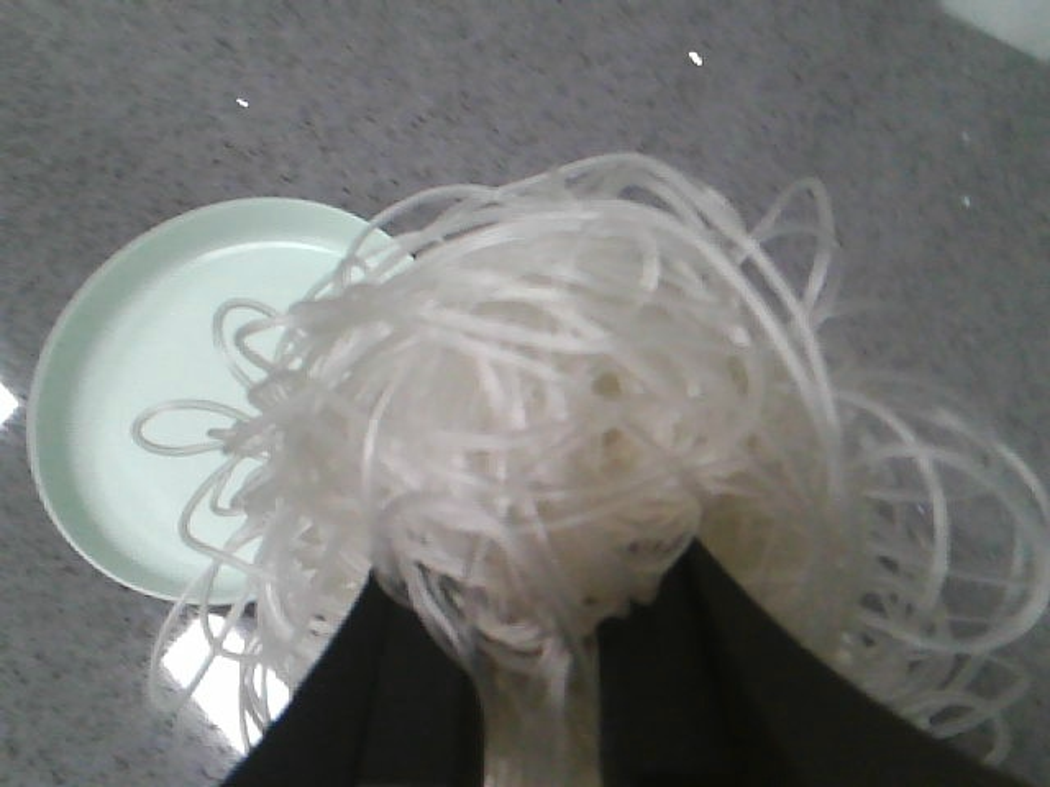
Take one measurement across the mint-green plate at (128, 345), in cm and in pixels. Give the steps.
Physical size ≈ 17.1 cm
Edges: (80, 553), (244, 201)
Size in the image = √((244 - 80)² + (553 - 201)²) = 388 px
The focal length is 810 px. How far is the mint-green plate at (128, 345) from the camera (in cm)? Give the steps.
Depth = focal length · physical size / size in the image = 810 · 17.1 / 388 = 35.7 cm
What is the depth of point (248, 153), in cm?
42.4
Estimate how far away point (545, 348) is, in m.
0.11
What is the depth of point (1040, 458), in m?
0.33
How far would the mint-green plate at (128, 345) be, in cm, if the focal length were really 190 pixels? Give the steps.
Depth = focal length · physical size / size in the image = 190 · 17.1 / 388 = 8.4 cm
